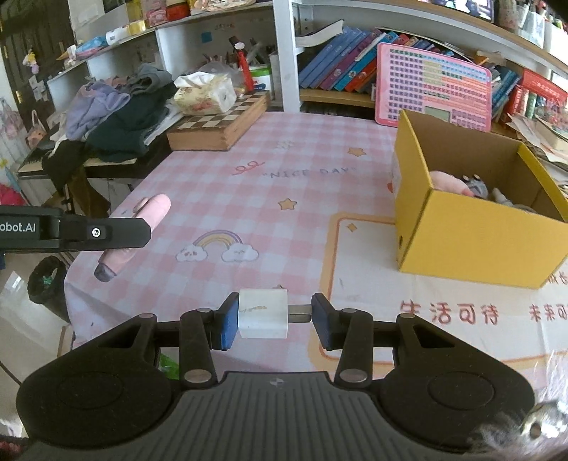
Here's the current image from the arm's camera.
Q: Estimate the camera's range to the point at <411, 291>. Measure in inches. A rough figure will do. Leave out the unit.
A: 10
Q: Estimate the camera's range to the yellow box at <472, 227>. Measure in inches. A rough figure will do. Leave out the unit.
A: 8
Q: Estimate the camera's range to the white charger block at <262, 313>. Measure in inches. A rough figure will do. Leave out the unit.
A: 5
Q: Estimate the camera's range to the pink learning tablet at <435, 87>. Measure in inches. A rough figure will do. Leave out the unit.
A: 19
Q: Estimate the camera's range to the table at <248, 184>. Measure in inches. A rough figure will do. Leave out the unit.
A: 16
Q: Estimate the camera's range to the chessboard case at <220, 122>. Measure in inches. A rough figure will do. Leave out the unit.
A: 19
